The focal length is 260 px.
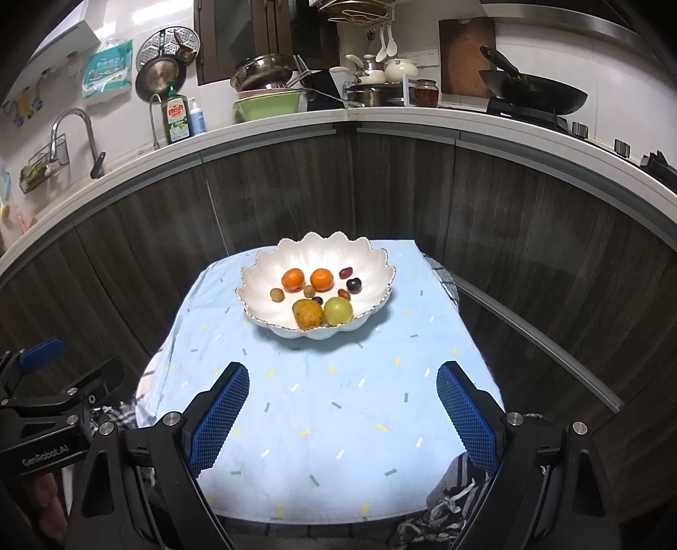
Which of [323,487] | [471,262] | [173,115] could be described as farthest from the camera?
[173,115]

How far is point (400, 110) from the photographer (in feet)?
1.579

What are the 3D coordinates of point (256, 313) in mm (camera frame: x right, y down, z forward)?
(-147, 39, 428)

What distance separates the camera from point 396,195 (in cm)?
66.6

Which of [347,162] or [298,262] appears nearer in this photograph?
[298,262]

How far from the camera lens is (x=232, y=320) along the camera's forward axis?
466 millimetres

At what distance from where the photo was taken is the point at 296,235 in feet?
2.622

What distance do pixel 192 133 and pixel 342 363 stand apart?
1.043 m

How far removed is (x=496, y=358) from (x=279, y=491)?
582 mm

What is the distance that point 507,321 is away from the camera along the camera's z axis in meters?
0.502

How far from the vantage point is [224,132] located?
49.7 centimetres

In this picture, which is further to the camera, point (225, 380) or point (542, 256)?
point (542, 256)

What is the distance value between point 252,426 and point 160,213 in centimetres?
55.6

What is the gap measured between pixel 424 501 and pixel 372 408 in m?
0.145

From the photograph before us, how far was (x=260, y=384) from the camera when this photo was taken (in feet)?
1.177

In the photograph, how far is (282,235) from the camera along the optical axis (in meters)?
0.769

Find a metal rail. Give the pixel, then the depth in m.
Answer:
(550, 351), 0.416 m

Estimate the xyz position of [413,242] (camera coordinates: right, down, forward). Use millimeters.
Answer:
(176, -121, 626)
